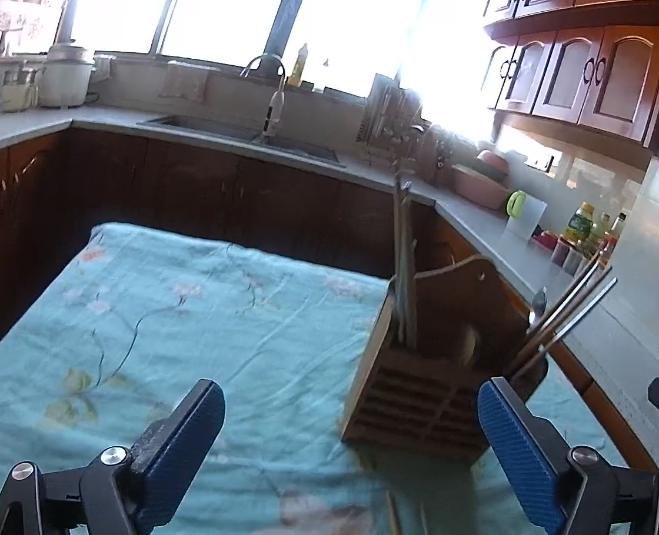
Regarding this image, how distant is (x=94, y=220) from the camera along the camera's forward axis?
3.919ft

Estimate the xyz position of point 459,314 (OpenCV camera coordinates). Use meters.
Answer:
(0.112, 0.040, 0.296)

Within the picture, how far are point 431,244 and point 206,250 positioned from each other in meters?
0.873

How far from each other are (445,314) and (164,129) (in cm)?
121.0

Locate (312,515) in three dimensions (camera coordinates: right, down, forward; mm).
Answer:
(-15, 184, 225)

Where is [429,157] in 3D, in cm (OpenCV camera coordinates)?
(45.7, -51.6, 159.0)

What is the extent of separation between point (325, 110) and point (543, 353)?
1.558 meters

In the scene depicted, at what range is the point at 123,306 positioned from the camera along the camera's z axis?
36.8cm

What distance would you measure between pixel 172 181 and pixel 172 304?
924mm

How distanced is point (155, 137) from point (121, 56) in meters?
0.874

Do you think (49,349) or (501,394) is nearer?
(501,394)

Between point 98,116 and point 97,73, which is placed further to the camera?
point 97,73

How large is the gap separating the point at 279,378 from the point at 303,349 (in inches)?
2.35

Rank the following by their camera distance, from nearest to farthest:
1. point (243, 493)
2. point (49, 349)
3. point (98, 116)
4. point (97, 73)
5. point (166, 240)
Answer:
1. point (243, 493)
2. point (49, 349)
3. point (166, 240)
4. point (98, 116)
5. point (97, 73)

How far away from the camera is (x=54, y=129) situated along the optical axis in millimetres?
925

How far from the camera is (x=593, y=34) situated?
807mm

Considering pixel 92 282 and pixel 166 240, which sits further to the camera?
pixel 166 240

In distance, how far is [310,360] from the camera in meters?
0.392

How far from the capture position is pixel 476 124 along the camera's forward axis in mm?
1837

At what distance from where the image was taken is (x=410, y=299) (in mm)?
245

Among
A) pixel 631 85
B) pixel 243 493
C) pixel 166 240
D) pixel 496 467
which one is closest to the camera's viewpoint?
pixel 243 493

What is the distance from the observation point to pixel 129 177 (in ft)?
3.763

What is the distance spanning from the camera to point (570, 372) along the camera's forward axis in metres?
0.533
